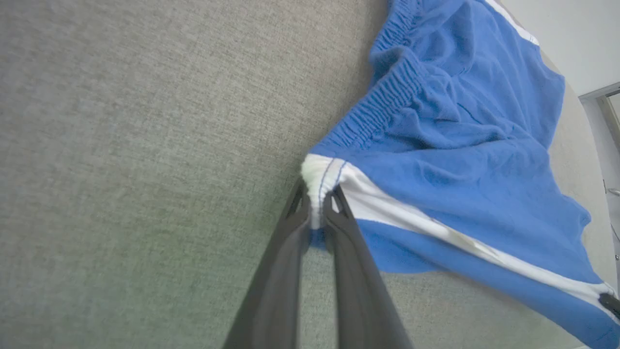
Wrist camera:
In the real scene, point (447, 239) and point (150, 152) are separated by 17 cm, point to point.
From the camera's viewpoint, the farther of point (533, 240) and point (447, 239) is point (533, 240).
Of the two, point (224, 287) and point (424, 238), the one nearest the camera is point (224, 287).
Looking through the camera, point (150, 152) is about 10 cm away.
